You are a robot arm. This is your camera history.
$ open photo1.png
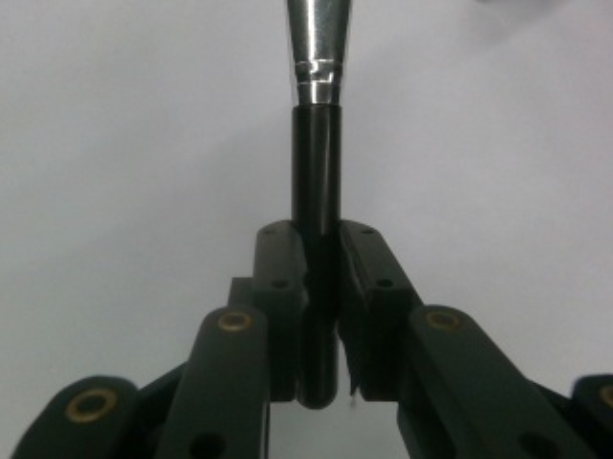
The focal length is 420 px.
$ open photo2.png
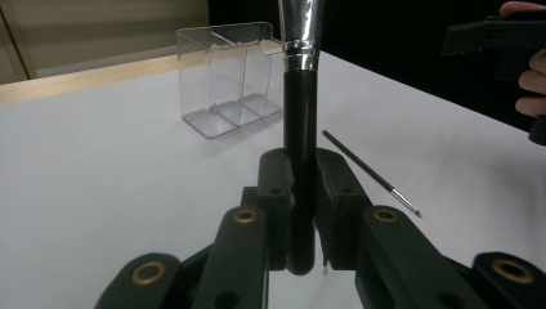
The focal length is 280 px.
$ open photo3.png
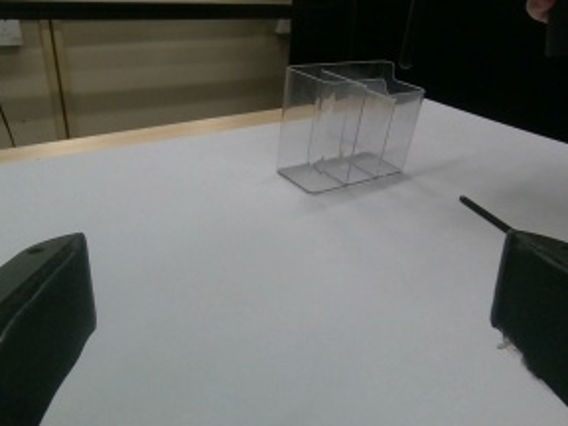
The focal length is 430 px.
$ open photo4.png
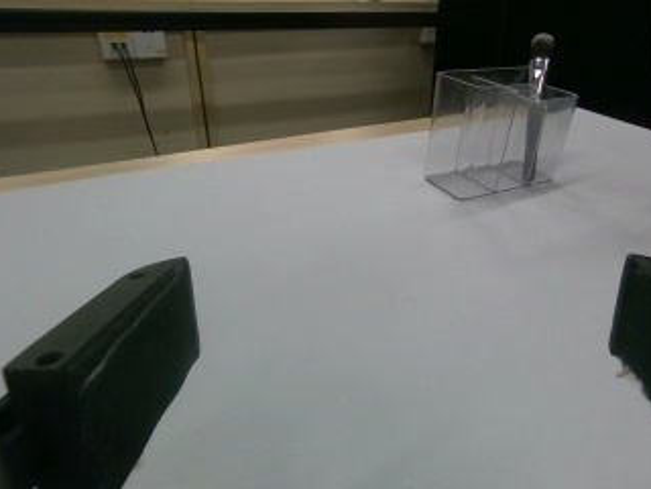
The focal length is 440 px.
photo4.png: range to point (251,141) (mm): 1646
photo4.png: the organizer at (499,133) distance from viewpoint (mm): 364
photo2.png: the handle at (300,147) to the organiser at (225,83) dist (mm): 214
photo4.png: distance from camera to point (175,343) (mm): 79
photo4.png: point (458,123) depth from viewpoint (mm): 370
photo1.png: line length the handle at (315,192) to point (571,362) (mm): 145
